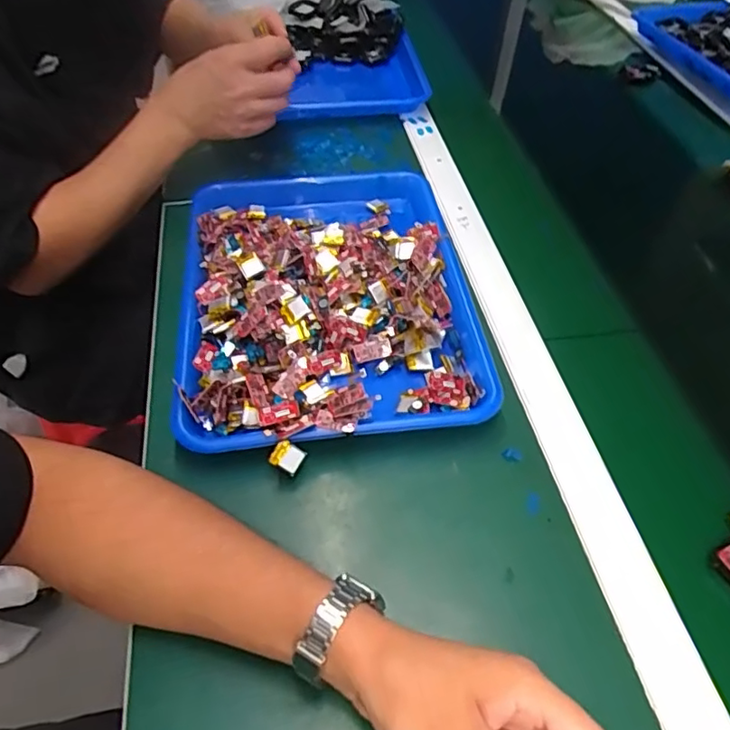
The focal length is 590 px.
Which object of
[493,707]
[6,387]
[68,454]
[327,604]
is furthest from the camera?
[6,387]

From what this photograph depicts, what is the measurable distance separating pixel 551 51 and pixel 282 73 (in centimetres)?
79.3

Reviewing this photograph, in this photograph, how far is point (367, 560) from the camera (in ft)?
1.282

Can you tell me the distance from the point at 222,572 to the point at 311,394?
160 millimetres

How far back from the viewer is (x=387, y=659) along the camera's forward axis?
0.289m

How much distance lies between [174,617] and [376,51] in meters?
0.788

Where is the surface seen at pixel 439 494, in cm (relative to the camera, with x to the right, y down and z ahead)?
(5.4, 9.3, 42.3)

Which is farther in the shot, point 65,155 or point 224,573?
point 65,155

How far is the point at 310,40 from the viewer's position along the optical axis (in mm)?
850

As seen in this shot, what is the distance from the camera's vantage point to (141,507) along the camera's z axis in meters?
0.349

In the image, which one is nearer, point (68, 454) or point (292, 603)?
point (292, 603)

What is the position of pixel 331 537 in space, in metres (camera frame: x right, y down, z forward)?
(-0.023, 0.118, 0.401)

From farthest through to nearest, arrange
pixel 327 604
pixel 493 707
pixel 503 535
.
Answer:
pixel 503 535
pixel 327 604
pixel 493 707

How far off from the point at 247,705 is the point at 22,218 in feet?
1.517

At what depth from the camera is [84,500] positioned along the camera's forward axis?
1.130 ft

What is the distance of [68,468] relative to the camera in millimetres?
358

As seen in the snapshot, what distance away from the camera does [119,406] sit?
0.747 metres

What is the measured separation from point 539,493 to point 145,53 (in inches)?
28.13

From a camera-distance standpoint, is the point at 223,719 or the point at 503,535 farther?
the point at 503,535

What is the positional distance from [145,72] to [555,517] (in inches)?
28.17

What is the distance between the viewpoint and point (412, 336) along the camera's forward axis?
1.590 feet

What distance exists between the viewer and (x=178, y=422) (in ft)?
1.398

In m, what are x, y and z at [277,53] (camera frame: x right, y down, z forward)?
(-0.085, -0.304, 0.573)
